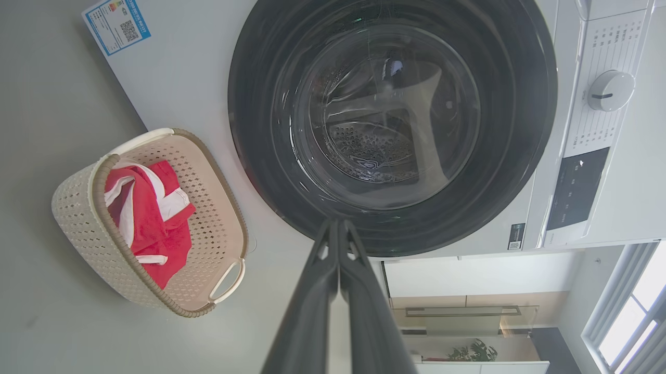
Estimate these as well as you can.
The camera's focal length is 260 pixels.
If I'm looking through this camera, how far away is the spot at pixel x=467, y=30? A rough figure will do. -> 31cm
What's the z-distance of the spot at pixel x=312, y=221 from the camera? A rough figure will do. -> 45cm
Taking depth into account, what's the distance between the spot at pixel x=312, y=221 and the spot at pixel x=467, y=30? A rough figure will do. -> 35cm
